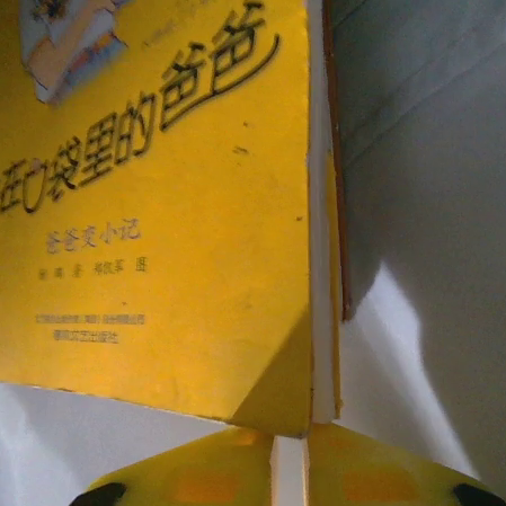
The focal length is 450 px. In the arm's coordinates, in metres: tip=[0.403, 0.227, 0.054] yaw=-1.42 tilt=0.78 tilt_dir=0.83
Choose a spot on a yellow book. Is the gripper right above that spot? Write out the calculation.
Yellow book: pixel (142, 221)
Where the gripper would land: (354, 417)
Offset right in the image ≈ -0.033 m
Offset up in the image ≈ 0.049 m
Image right, in the arm's axes = (cos(yaw), sin(yaw)) = (cos(-1.42), sin(-1.42)) = (0.150, -0.989)
Image up, in the arm's axes = (-sin(yaw), cos(yaw)) = (0.989, 0.150)
Move = offset right × image right + offset up × image up = -0.033 × (0.150, -0.989) + 0.049 × (0.989, 0.150) = (0.044, 0.040) m
Goal = tip + move = (0.403, 0.227) + (0.044, 0.040) = (0.447, 0.267) m
Distance to move = √(0.044² + 0.040²) = 0.059 m
Lined up (within 0.02 m)? 0.059 ≥ 0.02, so no
